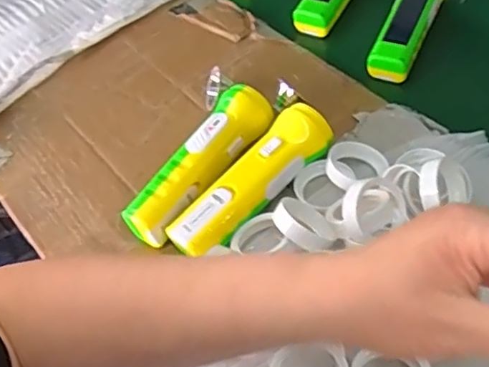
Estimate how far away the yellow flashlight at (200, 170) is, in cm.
50.1
